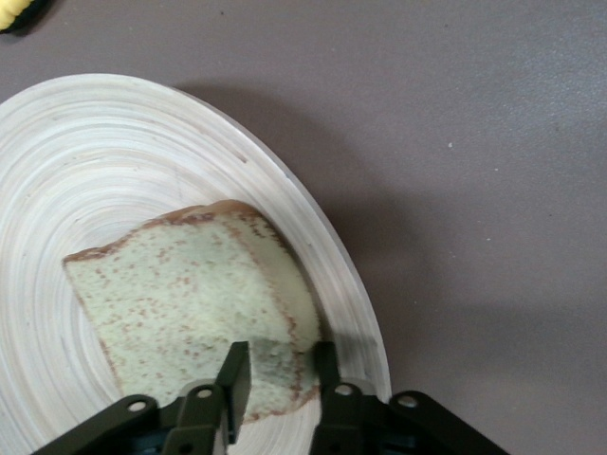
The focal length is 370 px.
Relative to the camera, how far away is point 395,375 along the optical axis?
0.605 feet

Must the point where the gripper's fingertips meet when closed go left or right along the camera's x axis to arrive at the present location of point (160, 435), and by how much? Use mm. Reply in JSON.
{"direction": "left", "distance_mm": 31}

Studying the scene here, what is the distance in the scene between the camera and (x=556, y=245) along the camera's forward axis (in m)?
0.152

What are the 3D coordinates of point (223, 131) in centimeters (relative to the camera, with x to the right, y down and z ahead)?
(-3.3, -3.9, 14.7)

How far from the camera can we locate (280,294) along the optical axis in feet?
0.490

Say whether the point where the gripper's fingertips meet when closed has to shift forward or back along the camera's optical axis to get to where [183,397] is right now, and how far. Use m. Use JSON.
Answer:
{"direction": "back", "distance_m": 0.045}

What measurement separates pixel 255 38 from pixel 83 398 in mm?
247

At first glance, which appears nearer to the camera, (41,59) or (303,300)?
(303,300)

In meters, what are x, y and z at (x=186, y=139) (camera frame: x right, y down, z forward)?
(-0.053, -0.039, 0.161)

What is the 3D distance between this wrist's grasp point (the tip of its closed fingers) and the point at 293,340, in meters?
0.020

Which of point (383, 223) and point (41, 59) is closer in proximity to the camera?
point (383, 223)

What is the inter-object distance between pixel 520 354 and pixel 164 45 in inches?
9.32

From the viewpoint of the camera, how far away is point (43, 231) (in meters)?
0.216

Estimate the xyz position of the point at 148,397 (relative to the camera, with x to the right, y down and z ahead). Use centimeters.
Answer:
(-4.9, 5.3, 11.4)

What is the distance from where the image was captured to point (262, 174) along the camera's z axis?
148mm

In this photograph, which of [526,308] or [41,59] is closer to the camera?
[526,308]

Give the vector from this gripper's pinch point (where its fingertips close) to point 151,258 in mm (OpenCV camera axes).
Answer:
(-59, -47, 1)

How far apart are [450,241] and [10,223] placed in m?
0.247

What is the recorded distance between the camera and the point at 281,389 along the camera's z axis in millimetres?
157

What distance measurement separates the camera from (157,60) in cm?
20.2

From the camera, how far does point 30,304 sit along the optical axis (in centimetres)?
23.3

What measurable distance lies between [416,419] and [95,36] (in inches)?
9.96

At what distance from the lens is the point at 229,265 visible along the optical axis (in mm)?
152

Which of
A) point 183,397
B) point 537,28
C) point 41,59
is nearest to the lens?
point 183,397

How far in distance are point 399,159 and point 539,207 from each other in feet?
0.200

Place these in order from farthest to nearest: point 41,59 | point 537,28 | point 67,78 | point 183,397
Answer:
1. point 41,59
2. point 67,78
3. point 537,28
4. point 183,397
